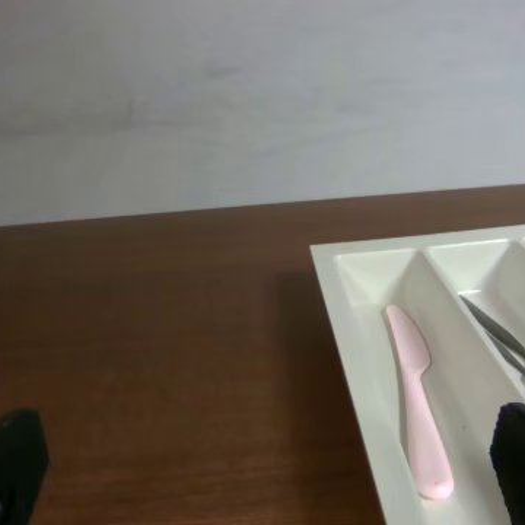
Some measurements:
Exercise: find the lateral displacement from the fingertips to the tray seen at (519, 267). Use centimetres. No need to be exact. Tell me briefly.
That's 21 cm to the right.

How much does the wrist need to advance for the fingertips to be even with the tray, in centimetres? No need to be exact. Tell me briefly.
It's 28 cm.

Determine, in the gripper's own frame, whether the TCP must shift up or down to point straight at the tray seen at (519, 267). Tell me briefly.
It's down in the gripper's frame.

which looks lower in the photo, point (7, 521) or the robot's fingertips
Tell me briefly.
In the photo, point (7, 521) appears lower than the robot's fingertips.

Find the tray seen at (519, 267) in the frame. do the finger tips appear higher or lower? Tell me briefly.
The finger tips are lower in the frame.

